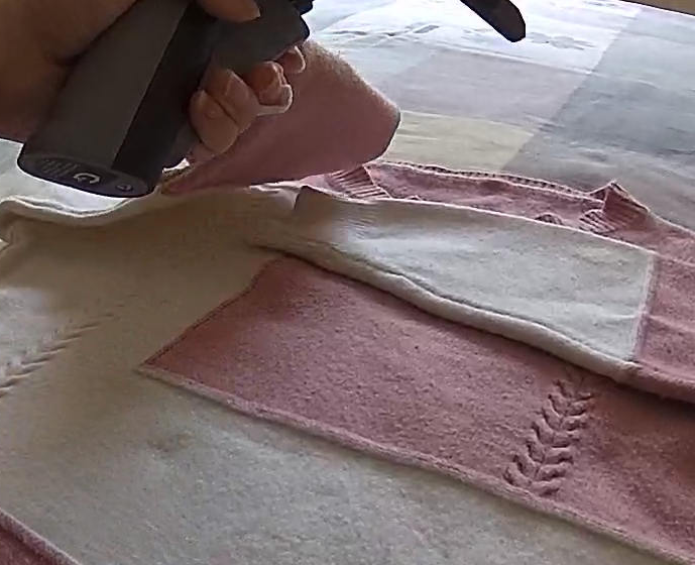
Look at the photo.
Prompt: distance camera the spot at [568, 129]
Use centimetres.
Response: 61.0 cm

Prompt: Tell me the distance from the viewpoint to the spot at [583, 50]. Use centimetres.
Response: 89.6 cm

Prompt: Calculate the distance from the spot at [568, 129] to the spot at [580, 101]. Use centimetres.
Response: 9.4 cm

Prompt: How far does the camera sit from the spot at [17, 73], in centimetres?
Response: 22.9 cm

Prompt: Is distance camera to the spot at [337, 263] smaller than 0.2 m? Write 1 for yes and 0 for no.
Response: 0

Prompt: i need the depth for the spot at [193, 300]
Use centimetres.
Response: 37.7 cm

